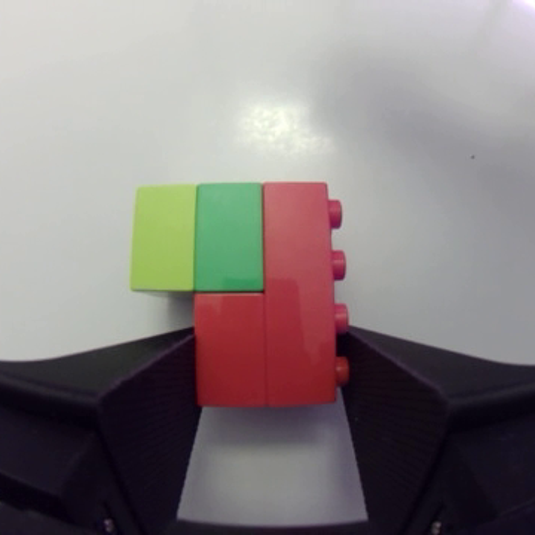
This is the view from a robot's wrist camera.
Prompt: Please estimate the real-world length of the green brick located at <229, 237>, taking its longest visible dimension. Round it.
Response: around 3 cm

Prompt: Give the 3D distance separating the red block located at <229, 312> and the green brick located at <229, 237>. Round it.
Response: around 2 cm

